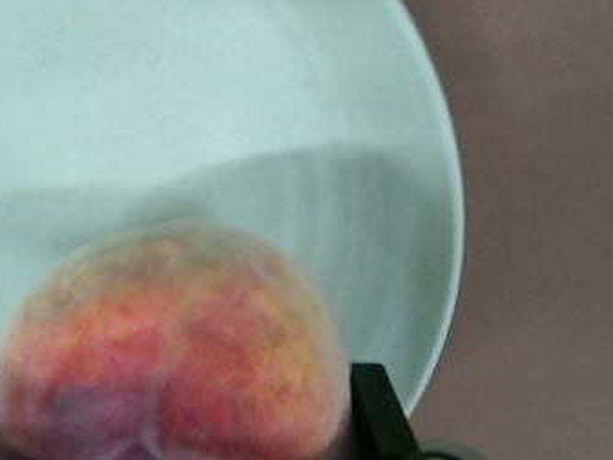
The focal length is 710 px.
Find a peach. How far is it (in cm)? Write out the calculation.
Location: (176, 356)
Edge pixels: (3, 335), (348, 415)
Span in pixels = sqrt((348 - 3)^2 + (415 - 335)^2) = 354 px
Physical span: about 6.1 cm
Distance = focal length * physical span / span in pixels = 710 * 6.1 / 354 = 12.2 cm
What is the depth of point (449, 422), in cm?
21.5
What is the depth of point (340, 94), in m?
0.171
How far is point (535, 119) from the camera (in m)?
0.183
